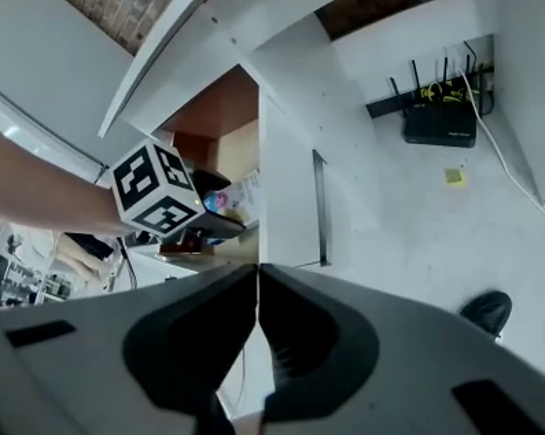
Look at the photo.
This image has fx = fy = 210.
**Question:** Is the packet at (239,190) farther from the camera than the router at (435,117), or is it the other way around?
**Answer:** router

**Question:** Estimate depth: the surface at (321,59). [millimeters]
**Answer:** 386

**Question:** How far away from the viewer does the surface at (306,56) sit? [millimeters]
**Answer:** 322

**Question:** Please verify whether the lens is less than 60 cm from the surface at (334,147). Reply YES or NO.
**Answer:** YES.

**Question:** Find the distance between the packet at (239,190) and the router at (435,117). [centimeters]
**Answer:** 76.0

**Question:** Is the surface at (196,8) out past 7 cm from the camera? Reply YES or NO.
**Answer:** YES.

